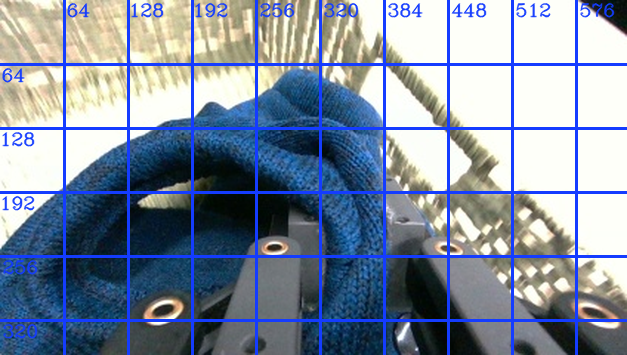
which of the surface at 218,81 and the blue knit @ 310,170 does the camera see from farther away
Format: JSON {"value": "surface at 218,81"}
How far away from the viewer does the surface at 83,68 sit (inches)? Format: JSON {"value_in": 9.4}
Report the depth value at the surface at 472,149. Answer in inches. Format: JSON {"value_in": 5.8}
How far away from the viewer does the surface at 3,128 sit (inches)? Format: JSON {"value_in": 8.4}
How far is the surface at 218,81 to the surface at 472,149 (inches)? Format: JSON {"value_in": 8.2}
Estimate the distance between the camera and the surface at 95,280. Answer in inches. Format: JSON {"value_in": 3.7}
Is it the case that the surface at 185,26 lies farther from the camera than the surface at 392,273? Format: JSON {"value": true}
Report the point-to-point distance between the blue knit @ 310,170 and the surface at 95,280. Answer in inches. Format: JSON {"value_in": 2.8}
